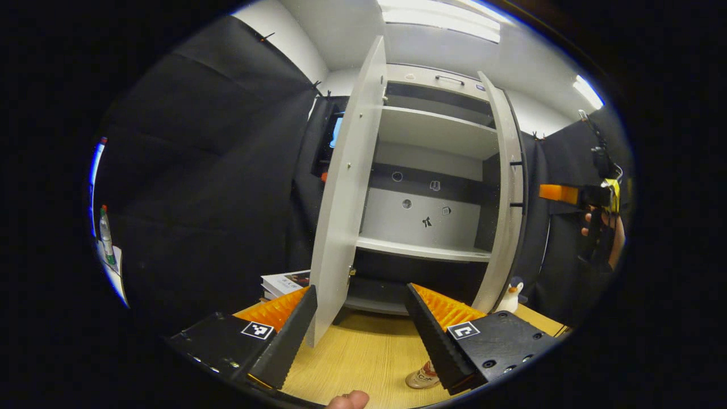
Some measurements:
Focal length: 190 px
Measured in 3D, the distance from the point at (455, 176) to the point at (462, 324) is 73.4 cm.
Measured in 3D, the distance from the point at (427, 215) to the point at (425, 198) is 7.9 cm.
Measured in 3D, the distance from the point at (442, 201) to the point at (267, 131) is 87.6 cm.
